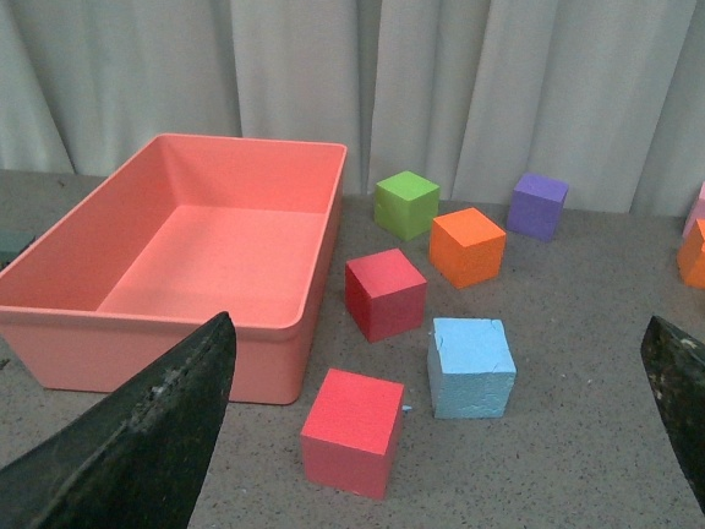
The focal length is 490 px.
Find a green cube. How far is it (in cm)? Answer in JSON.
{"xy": [406, 197], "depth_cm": 61.4}
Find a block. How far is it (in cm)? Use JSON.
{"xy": [349, 436], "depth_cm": 32.9}
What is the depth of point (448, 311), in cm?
53.0
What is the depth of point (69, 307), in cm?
44.8
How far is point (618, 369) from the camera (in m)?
0.47
